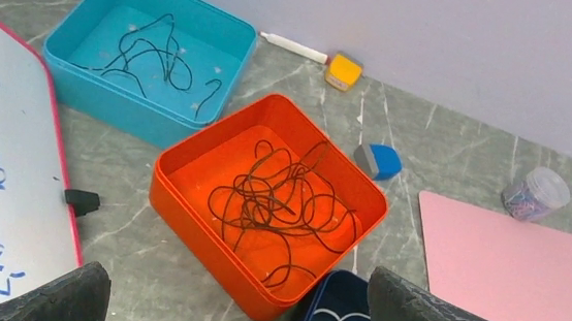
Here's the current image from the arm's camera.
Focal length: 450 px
Question: How far must the fingertips go to be at the orange tray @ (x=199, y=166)? I need it in cm. Tell me briefly.
Answer: Roughly 34.7 centimeters.

